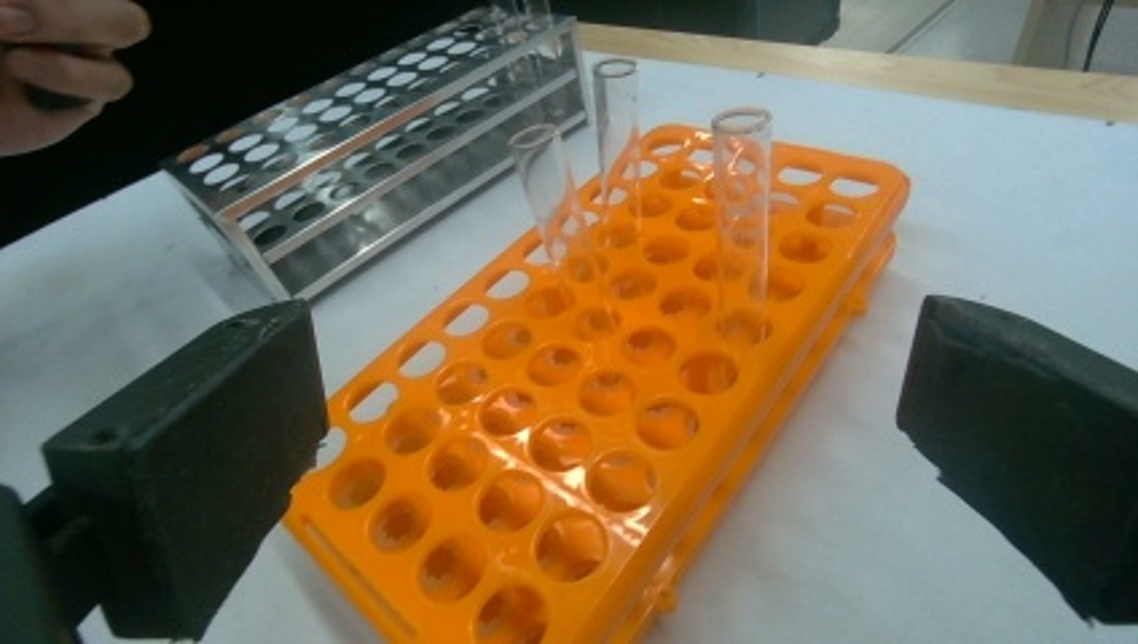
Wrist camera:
### Provide the 3D position vector of the test tube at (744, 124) in the camera's frame, axes x right, y down, z forward, in cm.
(4.6, -5.1, 15.0)

